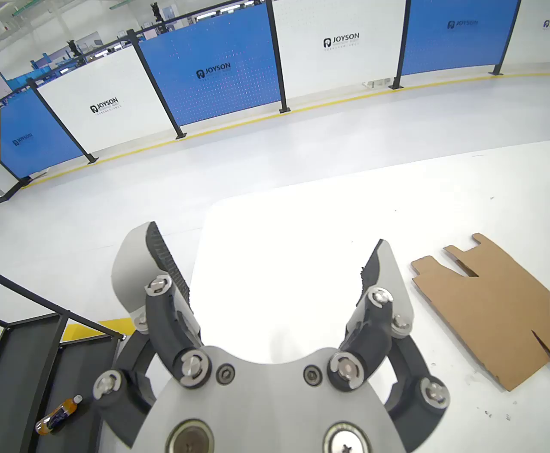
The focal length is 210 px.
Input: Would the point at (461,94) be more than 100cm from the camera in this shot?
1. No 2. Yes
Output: 2. Yes
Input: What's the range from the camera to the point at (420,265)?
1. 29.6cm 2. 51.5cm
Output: 1. 29.6cm
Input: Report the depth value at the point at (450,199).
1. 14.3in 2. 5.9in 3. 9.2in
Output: 1. 14.3in
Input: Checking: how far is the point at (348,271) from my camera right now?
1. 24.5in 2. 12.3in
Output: 2. 12.3in
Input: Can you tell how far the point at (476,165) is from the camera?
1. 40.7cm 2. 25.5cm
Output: 1. 40.7cm
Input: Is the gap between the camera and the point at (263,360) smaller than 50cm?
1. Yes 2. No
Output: 1. Yes
